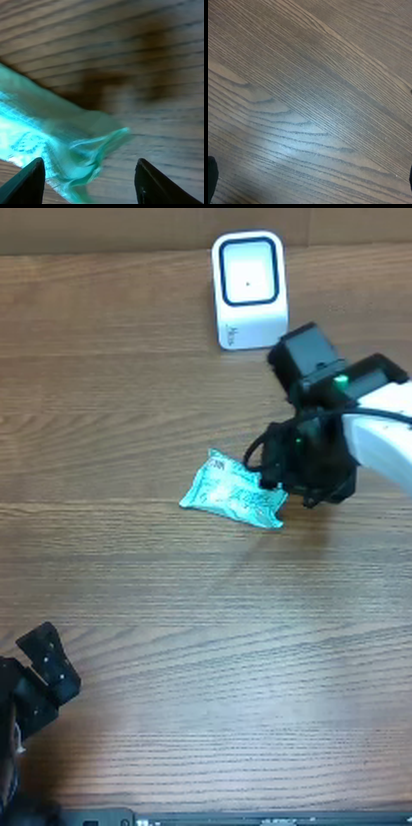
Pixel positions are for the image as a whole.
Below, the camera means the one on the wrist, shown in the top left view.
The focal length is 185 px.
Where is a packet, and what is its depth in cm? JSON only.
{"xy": [22, 133], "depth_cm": 12.0}
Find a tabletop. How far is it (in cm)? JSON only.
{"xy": [192, 67], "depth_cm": 10.1}
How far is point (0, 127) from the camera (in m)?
0.12
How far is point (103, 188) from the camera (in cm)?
15.2
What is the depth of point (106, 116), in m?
0.13
